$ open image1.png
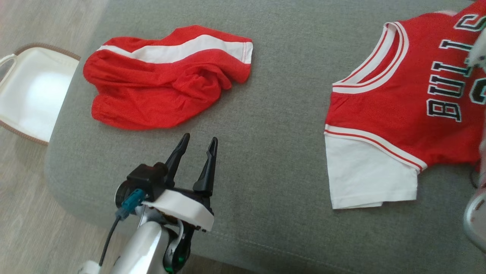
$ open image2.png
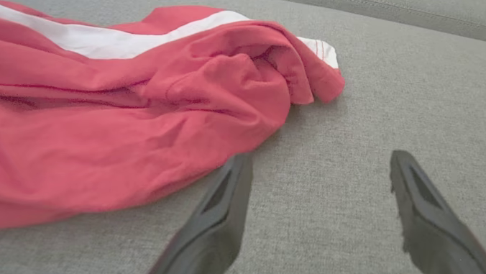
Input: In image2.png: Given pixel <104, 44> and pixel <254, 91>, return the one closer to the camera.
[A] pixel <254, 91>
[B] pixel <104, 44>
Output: [A] pixel <254, 91>
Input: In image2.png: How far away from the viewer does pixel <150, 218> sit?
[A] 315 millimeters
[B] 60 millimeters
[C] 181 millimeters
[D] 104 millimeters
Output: [C] 181 millimeters
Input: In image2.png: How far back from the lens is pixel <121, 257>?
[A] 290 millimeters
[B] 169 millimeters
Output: [B] 169 millimeters
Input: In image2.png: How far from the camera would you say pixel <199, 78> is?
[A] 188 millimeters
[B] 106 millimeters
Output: [A] 188 millimeters
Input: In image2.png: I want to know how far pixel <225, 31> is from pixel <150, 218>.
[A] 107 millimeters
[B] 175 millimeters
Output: [A] 107 millimeters
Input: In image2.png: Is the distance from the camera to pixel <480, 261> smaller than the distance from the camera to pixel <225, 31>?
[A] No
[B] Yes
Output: [B] Yes
